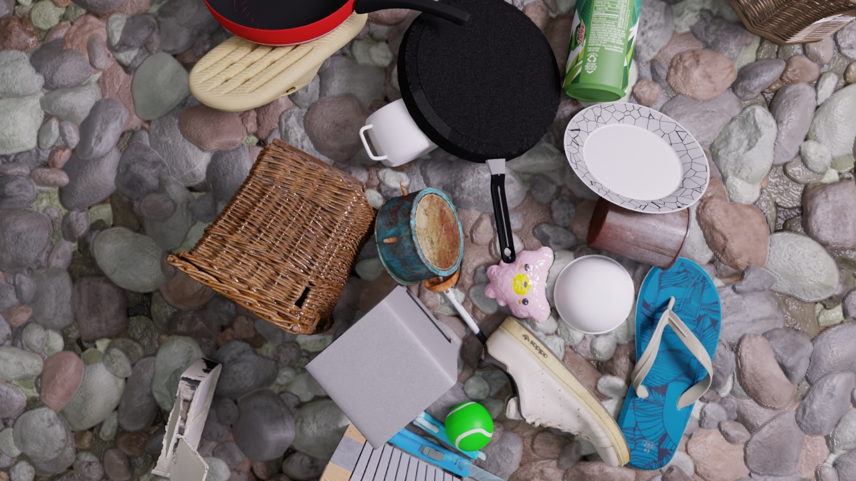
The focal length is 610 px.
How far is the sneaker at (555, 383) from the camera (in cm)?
80.9
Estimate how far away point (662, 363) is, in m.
0.788
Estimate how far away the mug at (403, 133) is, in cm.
80.4
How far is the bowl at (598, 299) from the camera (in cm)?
82.9
